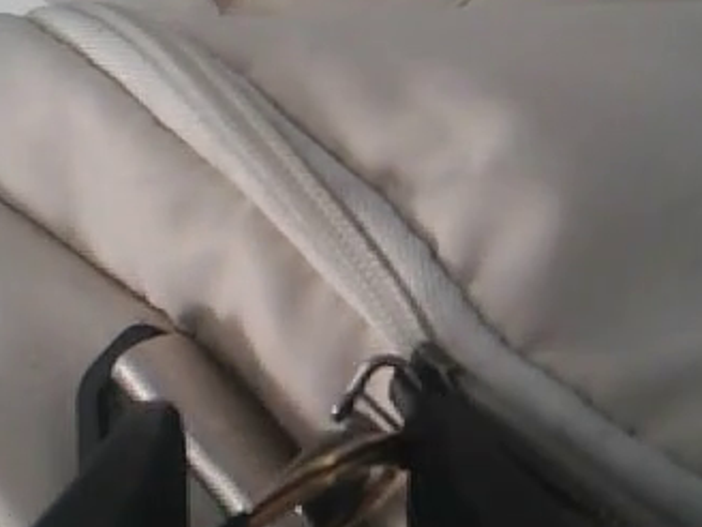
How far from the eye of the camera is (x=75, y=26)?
190 mm

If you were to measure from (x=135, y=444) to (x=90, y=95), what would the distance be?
0.307 feet

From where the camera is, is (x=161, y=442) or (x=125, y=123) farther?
(x=125, y=123)

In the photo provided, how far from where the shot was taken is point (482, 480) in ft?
0.320

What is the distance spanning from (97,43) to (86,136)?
0.018 m

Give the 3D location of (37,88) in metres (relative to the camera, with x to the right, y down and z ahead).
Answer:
(-0.056, -0.031, 0.184)

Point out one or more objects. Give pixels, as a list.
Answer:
- metal ring [298,508]

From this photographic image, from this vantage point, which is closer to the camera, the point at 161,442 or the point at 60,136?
the point at 161,442

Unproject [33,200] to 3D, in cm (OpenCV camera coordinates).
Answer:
(-5.6, -1.1, 18.3)

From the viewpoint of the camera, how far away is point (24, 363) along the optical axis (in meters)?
0.179

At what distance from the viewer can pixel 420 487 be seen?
0.106 meters

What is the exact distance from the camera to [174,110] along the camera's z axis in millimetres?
171

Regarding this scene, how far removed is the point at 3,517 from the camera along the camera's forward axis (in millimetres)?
172

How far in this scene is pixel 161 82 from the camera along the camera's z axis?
0.173 metres

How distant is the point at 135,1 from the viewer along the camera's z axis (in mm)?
280

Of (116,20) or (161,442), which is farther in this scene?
(116,20)

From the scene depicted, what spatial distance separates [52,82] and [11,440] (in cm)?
6.2
